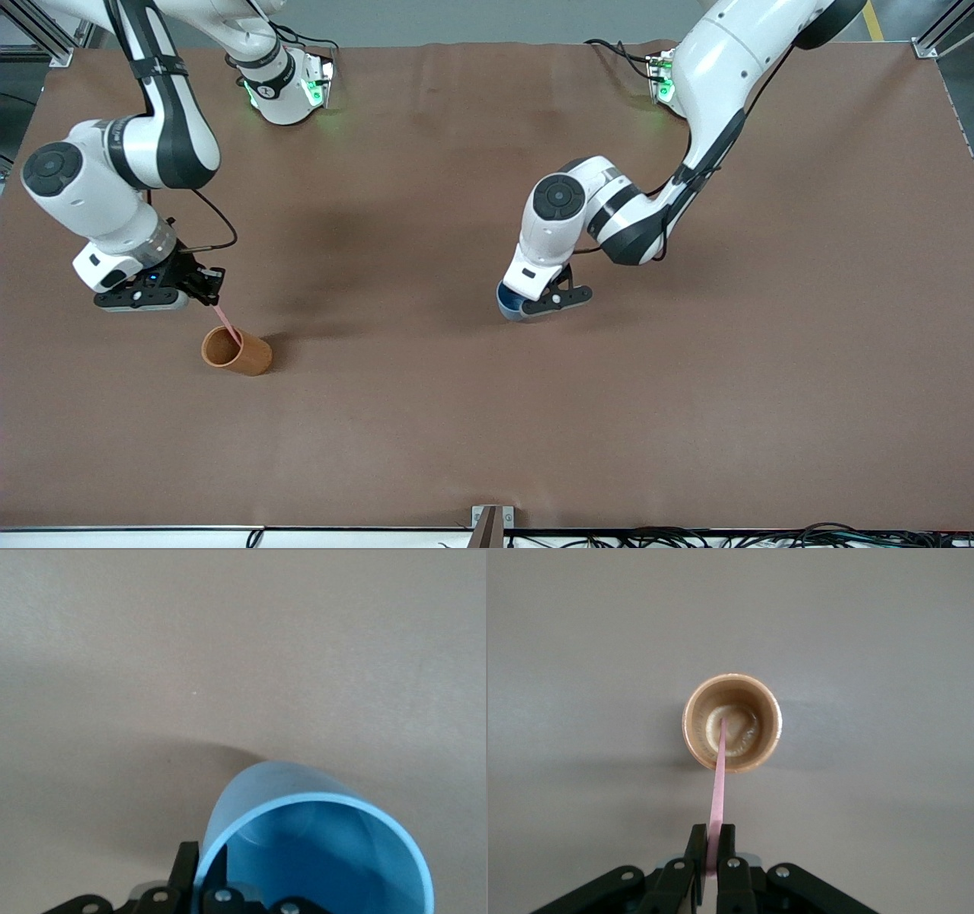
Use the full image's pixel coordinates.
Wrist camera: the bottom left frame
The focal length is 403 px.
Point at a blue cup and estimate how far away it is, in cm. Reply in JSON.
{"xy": [317, 861], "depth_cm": 19.5}
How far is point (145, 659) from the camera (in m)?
0.230
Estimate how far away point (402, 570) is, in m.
0.229
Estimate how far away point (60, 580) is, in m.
0.224
